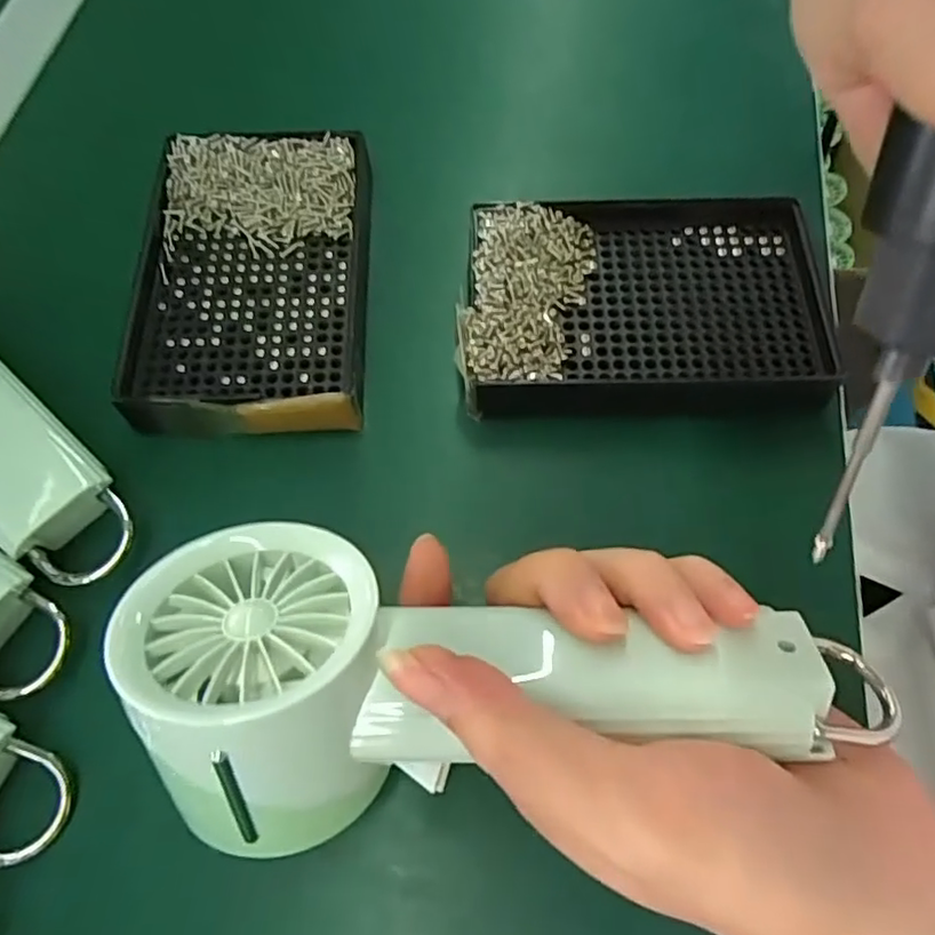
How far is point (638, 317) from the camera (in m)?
0.266
